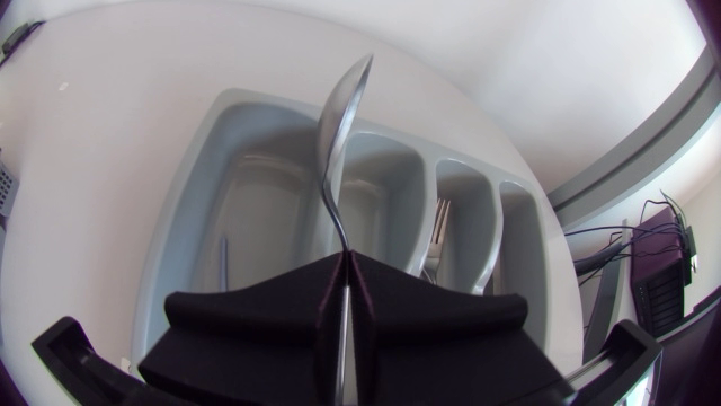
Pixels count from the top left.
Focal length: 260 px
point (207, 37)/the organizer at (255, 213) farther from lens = point (207, 37)
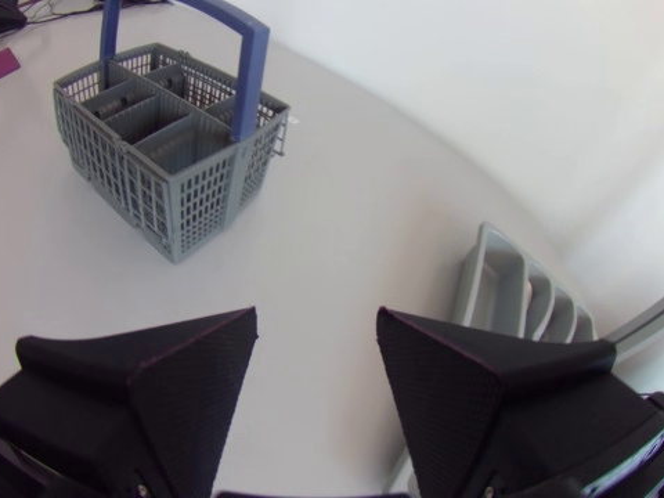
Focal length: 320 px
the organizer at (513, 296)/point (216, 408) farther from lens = the organizer at (513, 296)
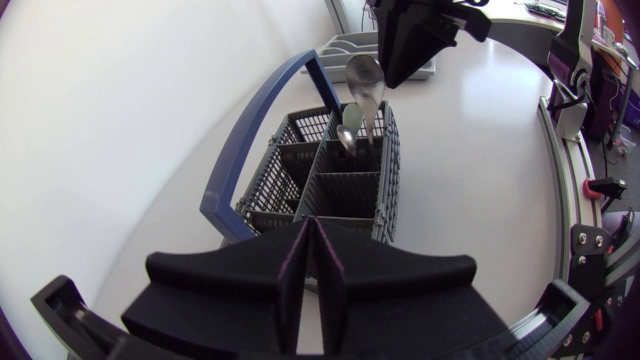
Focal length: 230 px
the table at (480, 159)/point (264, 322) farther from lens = the table at (480, 159)
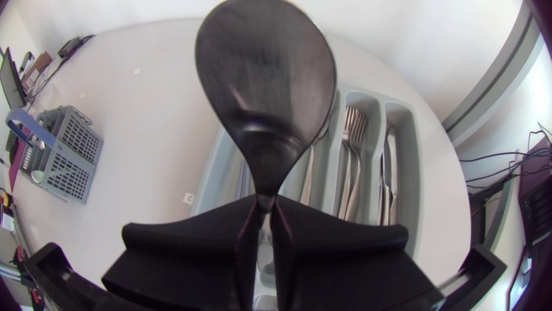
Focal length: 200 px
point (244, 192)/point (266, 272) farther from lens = point (244, 192)
